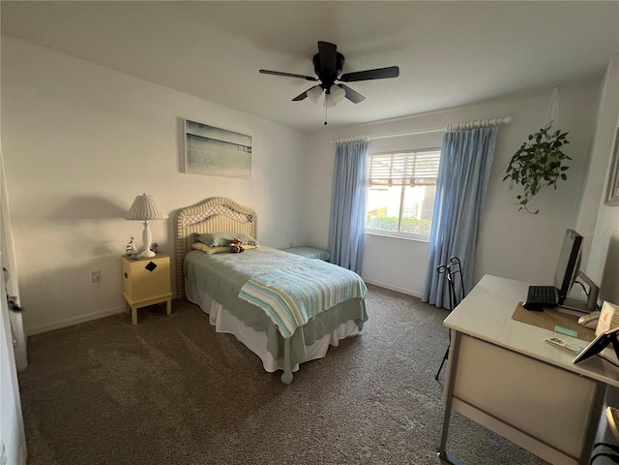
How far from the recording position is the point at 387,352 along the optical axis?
2.29 metres

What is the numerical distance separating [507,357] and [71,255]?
3.60 meters

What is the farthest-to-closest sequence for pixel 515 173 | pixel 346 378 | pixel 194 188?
pixel 194 188
pixel 515 173
pixel 346 378

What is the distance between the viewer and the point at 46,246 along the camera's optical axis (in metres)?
2.30

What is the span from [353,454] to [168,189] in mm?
3148

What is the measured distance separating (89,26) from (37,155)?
1.22 meters

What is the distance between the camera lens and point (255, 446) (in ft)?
4.54

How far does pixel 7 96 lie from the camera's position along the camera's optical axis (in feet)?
6.64

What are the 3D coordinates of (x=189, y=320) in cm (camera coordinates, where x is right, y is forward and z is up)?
(-133, 267, -97)

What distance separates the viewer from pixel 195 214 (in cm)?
323

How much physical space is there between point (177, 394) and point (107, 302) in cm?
167

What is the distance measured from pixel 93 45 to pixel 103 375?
2.71 m

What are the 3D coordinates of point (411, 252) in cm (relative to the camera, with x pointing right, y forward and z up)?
(153, 363, -30)

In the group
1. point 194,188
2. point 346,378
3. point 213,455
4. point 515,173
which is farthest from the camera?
point 194,188

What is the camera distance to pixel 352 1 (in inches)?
58.9

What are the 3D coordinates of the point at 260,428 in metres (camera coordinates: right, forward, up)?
(-0.30, 1.49, -1.20)

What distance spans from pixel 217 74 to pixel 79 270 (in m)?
2.46

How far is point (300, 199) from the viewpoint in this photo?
15.5 ft

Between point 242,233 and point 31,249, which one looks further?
point 242,233

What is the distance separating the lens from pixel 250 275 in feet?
7.43

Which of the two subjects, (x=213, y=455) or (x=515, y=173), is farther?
(x=515, y=173)

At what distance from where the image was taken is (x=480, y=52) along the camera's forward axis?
6.32ft
